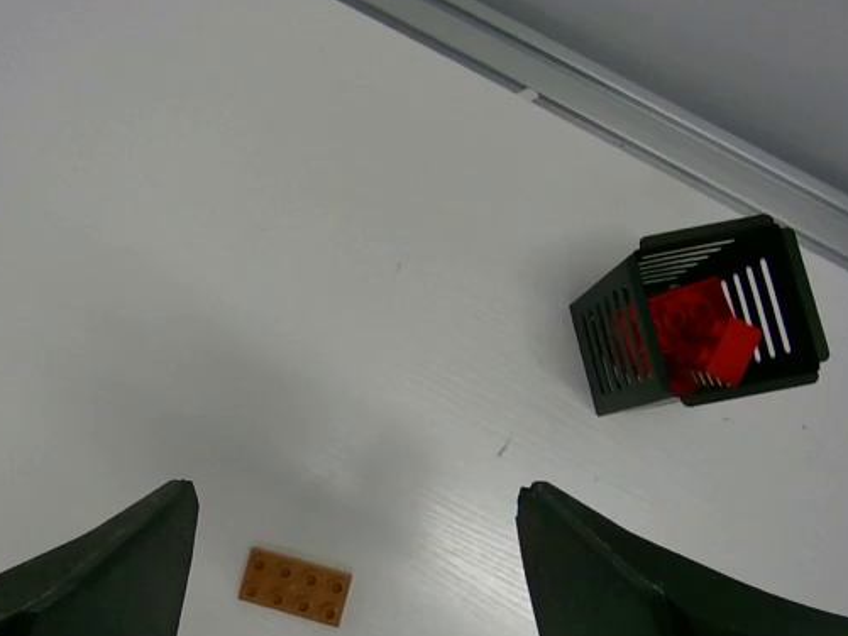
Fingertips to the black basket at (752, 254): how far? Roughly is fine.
The fingertips are 30 cm from the black basket.
